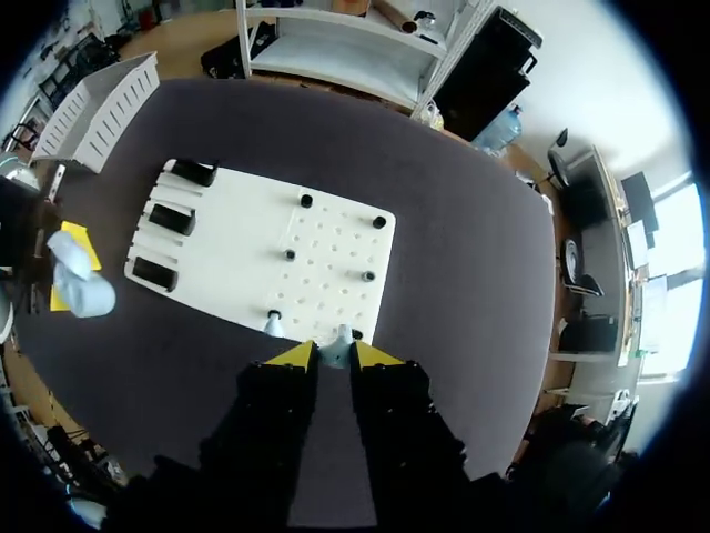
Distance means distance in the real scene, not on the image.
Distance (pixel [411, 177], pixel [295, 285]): 19.8 centimetres
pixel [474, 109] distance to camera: 110.0 centimetres
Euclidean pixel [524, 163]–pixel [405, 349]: 215.0 centimetres
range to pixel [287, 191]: 24.3 centimetres
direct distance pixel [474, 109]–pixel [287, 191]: 153.4 centimetres
